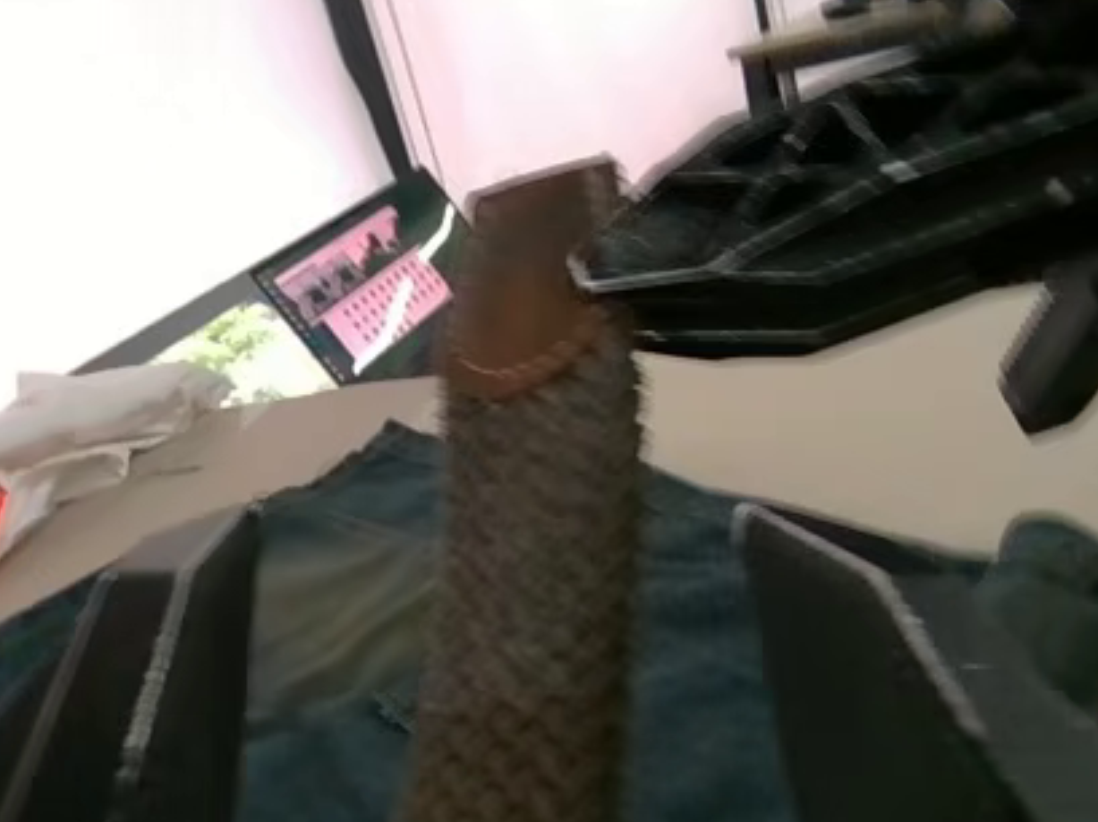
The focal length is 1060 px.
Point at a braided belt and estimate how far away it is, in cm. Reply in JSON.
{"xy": [500, 772], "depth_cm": 10.8}
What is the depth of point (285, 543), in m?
0.509
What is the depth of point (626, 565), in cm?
12.4
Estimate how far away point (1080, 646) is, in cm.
26.1
